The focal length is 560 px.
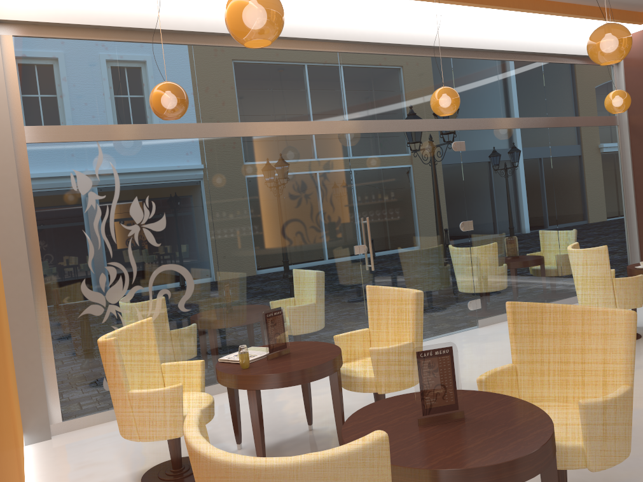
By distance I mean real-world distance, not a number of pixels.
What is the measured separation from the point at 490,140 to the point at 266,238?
338 cm

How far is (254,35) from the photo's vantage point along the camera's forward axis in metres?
2.73

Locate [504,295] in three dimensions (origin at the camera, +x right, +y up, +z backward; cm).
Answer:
(239, -71, -737)

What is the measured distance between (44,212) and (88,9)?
181 centimetres

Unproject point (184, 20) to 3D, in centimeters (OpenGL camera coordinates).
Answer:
(-130, 208, -532)

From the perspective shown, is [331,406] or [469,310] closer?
[331,406]

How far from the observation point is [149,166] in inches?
206

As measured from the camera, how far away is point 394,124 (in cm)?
656

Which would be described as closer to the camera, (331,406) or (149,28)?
(331,406)

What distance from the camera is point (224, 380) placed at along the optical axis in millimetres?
3645

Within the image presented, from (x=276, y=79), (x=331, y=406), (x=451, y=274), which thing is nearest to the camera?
(x=331, y=406)

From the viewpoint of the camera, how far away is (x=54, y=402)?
482 centimetres

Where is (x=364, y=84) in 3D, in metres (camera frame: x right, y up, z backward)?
(0.48, 1.77, -6.38)

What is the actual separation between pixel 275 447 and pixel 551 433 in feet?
7.72

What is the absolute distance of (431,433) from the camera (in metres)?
2.30

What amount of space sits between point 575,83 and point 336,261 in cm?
469

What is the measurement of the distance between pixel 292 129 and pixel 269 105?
0.34 m

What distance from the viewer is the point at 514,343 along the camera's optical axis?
3.14 meters

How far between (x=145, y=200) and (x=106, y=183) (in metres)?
0.37

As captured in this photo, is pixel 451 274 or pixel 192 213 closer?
pixel 192 213

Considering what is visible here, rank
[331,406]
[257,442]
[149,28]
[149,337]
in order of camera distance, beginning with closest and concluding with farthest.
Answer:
[257,442] → [149,337] → [331,406] → [149,28]

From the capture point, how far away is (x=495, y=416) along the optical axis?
241cm

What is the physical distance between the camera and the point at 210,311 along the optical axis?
5.49 m
